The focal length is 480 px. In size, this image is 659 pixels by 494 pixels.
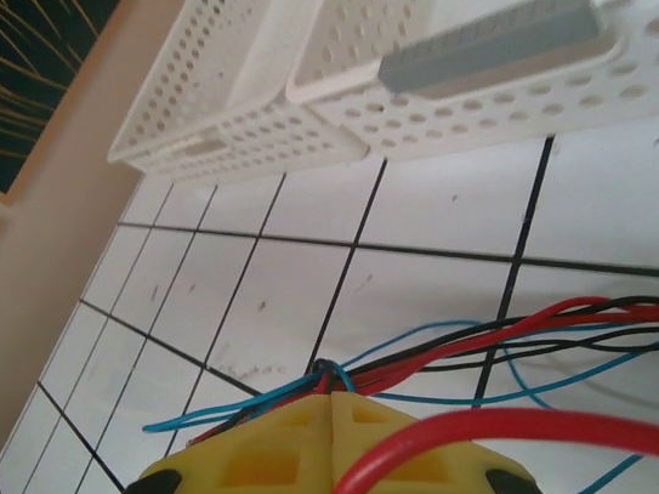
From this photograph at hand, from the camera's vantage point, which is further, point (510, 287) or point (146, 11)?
point (146, 11)

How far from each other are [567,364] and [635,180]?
0.079m

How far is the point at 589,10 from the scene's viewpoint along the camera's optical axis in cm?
14.0

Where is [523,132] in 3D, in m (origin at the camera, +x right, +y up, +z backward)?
(0.091, 0.054, -0.225)

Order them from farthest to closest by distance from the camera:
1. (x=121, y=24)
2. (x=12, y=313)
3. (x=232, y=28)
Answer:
(x=121, y=24), (x=12, y=313), (x=232, y=28)

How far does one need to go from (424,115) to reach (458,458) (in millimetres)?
189

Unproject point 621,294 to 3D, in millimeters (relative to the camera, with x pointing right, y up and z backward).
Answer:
(107, -17, -177)

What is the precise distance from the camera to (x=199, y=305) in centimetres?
37.1

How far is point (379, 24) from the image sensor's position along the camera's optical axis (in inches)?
11.51

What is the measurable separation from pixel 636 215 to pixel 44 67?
0.660 m

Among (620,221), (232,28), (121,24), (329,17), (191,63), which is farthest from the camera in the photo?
(121,24)

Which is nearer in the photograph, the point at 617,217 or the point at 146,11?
the point at 617,217

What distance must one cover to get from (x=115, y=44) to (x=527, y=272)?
646 mm

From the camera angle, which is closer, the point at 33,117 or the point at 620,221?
the point at 620,221

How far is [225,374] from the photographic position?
0.313 m

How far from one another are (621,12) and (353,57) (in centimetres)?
15.9

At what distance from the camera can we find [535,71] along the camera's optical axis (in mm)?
180

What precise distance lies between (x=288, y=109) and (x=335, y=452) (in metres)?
0.228

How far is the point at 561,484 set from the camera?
0.164 metres

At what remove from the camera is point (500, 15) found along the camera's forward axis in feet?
0.524

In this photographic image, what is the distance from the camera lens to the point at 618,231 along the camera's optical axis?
0.187 meters

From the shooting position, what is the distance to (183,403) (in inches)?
12.98

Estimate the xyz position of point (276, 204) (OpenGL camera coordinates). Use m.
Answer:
(-0.040, 0.032, -0.360)
